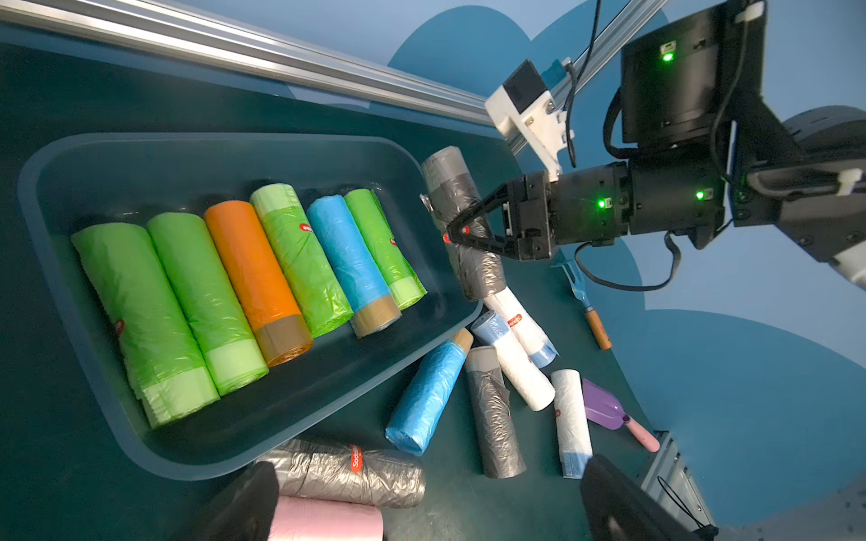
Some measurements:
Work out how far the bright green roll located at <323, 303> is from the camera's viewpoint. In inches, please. ~11.0 inches
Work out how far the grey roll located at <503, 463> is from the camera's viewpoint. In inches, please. ~13.8 inches
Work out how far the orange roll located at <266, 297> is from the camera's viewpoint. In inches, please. ~10.4 inches
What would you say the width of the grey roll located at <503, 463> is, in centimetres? ~4.4 centimetres
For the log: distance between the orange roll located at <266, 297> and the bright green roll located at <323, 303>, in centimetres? ~4.7 centimetres
